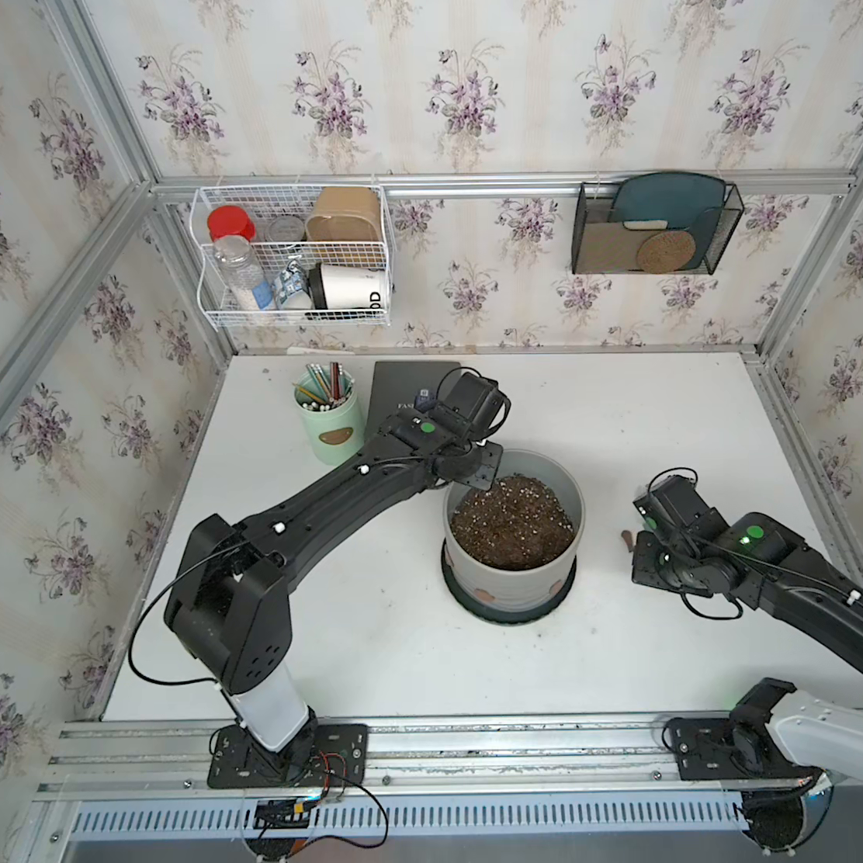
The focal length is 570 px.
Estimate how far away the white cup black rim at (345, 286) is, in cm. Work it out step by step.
True size ≈ 12.5 cm
Edges: (306, 286), (384, 286)
Size in the image = 384 - 306 = 78 px
Distance from the camera = focal length * true size / size in the image = 570 * 12.5 / 78 = 91.3 cm
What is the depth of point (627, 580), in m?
0.911
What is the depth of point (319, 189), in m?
0.936
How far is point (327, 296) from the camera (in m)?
0.937
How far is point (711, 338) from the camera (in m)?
1.272
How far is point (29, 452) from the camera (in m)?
0.734
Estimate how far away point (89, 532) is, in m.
0.829
